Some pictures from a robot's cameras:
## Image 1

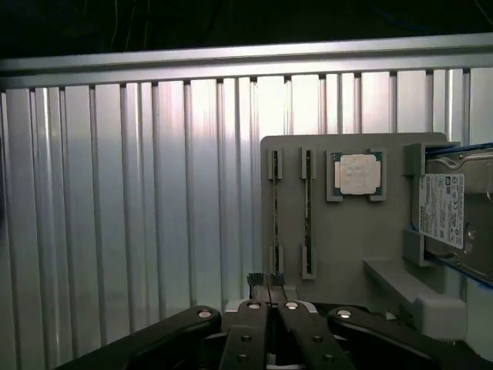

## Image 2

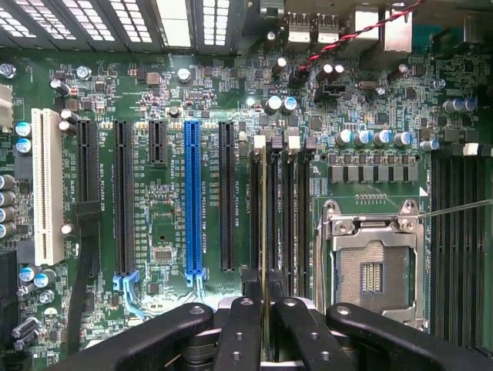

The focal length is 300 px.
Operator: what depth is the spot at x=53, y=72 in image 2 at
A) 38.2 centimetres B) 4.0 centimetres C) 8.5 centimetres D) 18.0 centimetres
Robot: D
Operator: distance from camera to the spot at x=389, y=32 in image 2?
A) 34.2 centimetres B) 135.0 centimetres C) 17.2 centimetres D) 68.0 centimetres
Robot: C
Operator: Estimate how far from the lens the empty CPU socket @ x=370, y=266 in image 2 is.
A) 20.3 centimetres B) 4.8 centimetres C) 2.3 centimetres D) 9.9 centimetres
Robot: A
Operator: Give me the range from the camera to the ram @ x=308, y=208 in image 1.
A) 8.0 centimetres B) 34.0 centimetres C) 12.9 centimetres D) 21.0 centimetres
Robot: B
